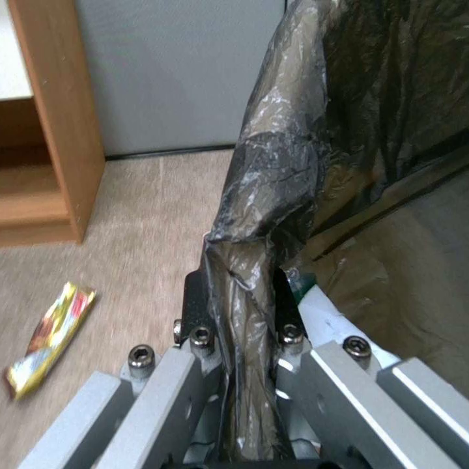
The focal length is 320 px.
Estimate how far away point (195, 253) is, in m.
0.631
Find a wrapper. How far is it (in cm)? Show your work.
Pixel: (66, 314)
Opposite edges: (34, 331), (62, 350)
Size in the image = √((62 − 34)² + (350 − 331)²) = 34 px
Actual size ≈ 5.4 cm
Depth = focal length × actual size ÷ size in the image = 320 × 5.4 ÷ 34 = 50.8 cm
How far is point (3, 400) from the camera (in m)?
0.466
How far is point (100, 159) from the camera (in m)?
0.817
